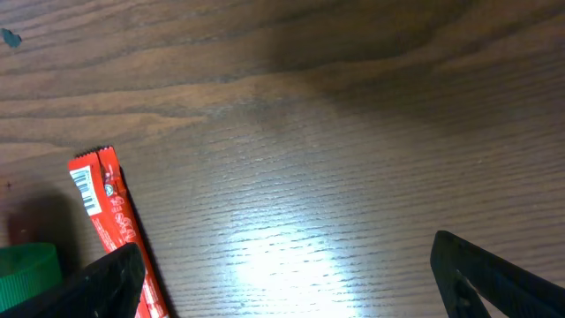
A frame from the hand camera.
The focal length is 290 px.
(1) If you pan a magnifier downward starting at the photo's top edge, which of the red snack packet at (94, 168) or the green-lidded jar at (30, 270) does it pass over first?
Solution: The red snack packet.
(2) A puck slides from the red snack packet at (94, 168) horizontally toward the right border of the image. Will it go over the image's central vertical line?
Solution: Yes.
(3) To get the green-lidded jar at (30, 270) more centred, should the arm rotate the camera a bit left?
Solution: Yes.
